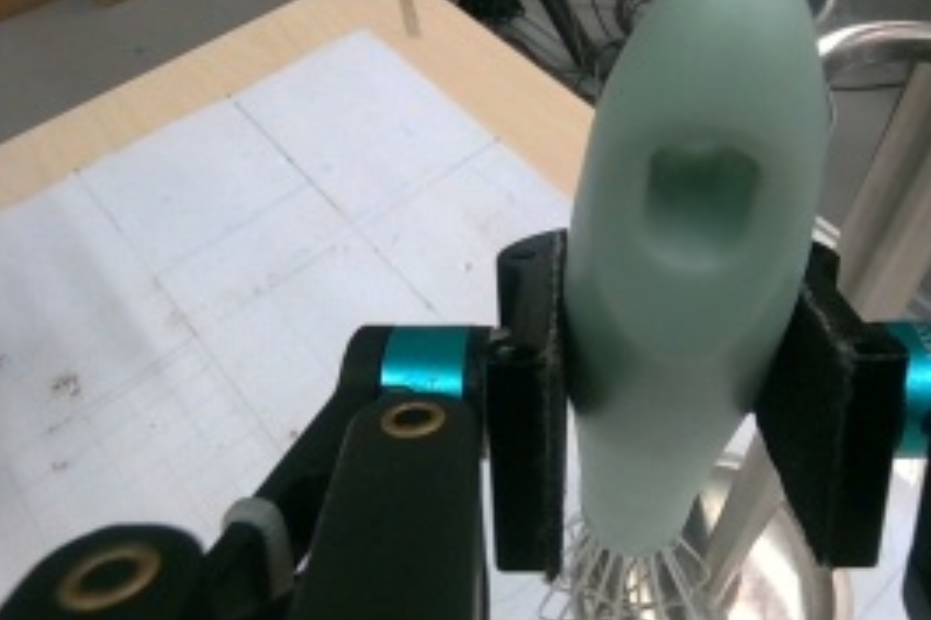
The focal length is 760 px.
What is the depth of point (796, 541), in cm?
41.2
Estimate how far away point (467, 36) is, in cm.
70.3
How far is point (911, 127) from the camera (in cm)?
12.7
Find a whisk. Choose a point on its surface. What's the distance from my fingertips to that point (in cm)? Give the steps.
Where the fingertips would meet: at (640, 309), depth ≈ 11.2 cm
Whisk: at (701, 173), depth ≈ 7.5 cm
Ahead = object depth - fingertip depth = 7.5 - 11.2 = -3.7 cm
Right of the fingertips ≈ 0.3 cm
Down from the fingertips ≈ -1.6 cm
Total distance = √(ahead² + right² + down²) = √((-3.7)² + 0.3² + (-1.6)²) = 4.0 cm
